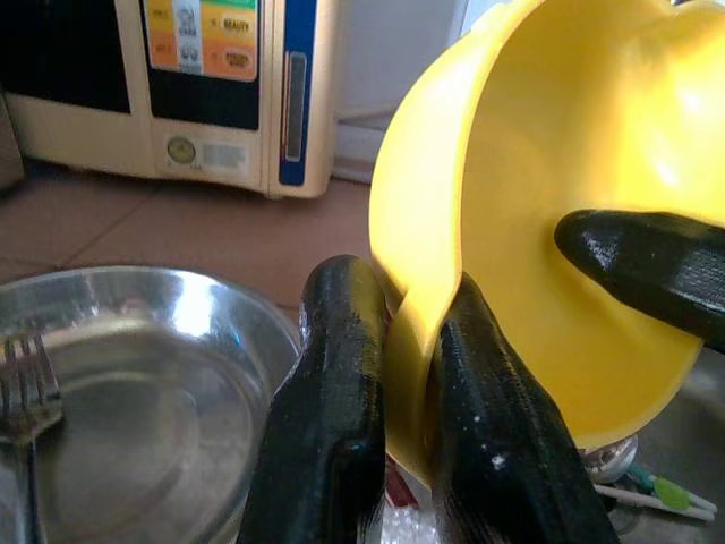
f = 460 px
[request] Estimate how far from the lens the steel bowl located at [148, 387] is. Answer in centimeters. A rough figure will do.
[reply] 20 centimeters or so.
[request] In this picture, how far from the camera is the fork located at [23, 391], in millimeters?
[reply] About 183 millimeters from the camera.
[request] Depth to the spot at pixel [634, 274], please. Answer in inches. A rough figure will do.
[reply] 6 inches.
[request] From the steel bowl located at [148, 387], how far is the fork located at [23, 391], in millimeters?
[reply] Roughly 46 millimeters.
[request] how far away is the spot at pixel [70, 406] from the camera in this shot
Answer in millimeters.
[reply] I'd say 189 millimeters.
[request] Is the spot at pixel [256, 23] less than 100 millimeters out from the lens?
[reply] Nope.
